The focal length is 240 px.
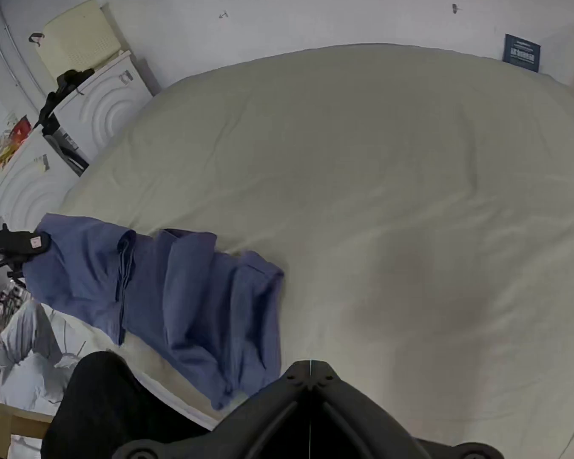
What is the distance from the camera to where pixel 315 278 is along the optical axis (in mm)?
243

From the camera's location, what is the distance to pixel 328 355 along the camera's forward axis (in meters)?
0.196

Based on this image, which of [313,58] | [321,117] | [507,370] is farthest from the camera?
[313,58]

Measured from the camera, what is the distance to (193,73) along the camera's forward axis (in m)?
1.152

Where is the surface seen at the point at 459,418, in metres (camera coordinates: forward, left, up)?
(0.124, -0.144, -0.158)

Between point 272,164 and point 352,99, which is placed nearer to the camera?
point 272,164

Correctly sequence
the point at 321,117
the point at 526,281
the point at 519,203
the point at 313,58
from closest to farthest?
the point at 526,281
the point at 519,203
the point at 321,117
the point at 313,58

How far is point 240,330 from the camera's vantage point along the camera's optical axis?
0.219m

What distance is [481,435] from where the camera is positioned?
10.4 centimetres

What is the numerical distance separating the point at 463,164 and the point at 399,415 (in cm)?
31.9

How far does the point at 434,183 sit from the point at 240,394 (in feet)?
1.084

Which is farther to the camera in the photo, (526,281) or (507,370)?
(526,281)

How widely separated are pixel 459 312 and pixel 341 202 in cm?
18.2

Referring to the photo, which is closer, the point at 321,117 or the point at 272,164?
the point at 272,164

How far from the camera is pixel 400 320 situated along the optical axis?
0.193 metres

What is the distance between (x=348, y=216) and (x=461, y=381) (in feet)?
0.691

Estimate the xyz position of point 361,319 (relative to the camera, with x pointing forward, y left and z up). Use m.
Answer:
(0.206, -0.069, -0.083)

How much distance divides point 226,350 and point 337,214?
0.638ft

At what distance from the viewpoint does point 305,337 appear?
212mm

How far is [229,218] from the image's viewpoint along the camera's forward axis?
1.079ft

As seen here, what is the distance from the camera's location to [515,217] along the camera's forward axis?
0.205 meters

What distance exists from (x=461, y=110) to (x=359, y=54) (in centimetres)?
48.7

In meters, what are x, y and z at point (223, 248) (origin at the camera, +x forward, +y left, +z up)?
(0.302, 0.082, -0.023)
